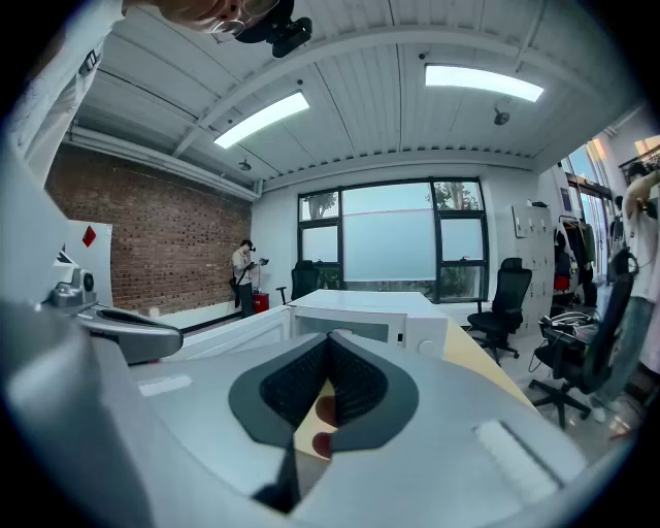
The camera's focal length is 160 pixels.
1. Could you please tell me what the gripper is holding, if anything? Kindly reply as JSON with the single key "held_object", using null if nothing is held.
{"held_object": null}
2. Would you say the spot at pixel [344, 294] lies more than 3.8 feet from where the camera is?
No.
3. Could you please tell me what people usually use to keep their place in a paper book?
A bookmark
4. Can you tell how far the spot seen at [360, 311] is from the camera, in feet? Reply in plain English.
That's 1.3 feet.
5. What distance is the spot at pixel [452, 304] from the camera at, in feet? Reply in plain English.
That's 6.9 feet.
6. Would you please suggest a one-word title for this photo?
Workspace
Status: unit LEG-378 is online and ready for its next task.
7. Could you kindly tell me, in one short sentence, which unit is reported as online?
The unit reported as online is LEG-378.
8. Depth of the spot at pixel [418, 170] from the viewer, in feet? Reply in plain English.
7.1 feet.
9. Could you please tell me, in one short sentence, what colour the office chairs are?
The office chairs are black.
